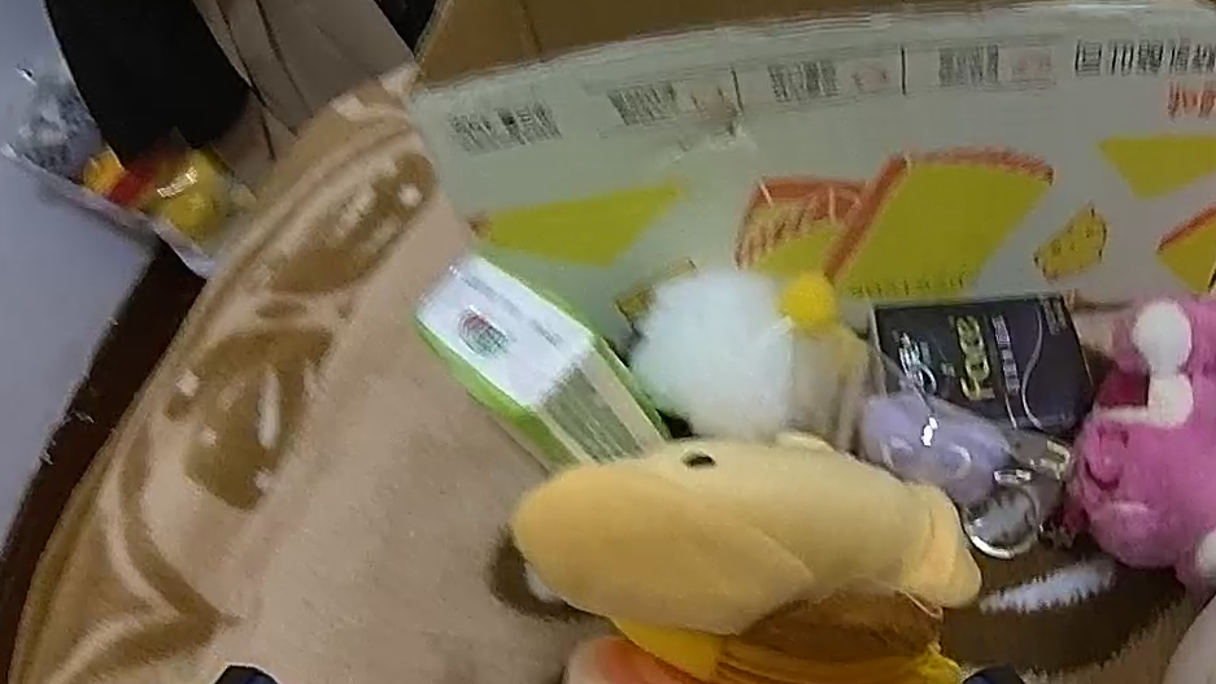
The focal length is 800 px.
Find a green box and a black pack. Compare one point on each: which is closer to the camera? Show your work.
Green box: pixel (534, 370), depth ≈ 17.5 cm
Black pack: pixel (983, 366), depth ≈ 21.4 cm
Compare the depths: 17.5 < 21.4
Closer to the camera: green box
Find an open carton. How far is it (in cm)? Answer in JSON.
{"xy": [839, 183], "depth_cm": 20.0}
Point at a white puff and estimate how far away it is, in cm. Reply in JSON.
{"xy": [729, 366], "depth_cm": 20.2}
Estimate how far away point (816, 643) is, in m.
0.143
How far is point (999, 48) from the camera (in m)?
0.161
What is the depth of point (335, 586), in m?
0.245
